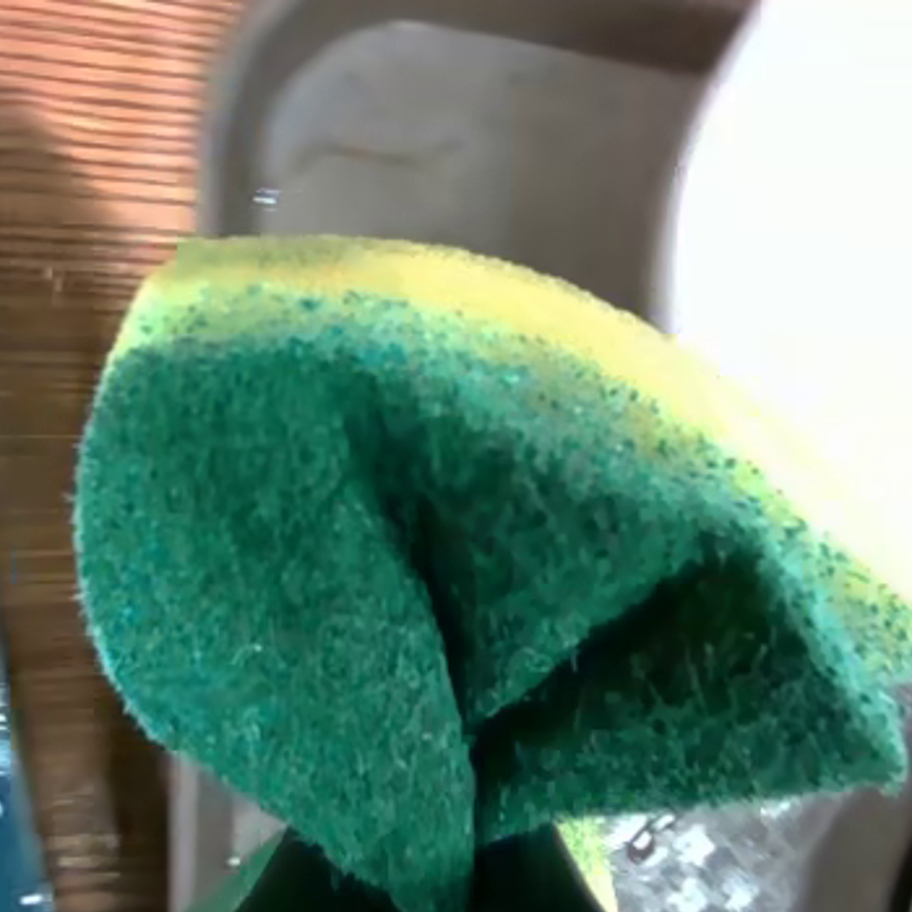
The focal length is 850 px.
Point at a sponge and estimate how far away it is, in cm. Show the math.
Location: (454, 600)
Endpoints: (305, 837), (660, 335)
Span in pixels = √((660 - 305)² + (837 - 335)²) = 615 px
True span ≈ 5.0 cm
Distance = focal length · true span / span in pixels = 850 · 5.0 / 615 = 6.9 cm
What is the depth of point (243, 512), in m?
0.064
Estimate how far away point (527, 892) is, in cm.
6.2
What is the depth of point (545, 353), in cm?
6.5
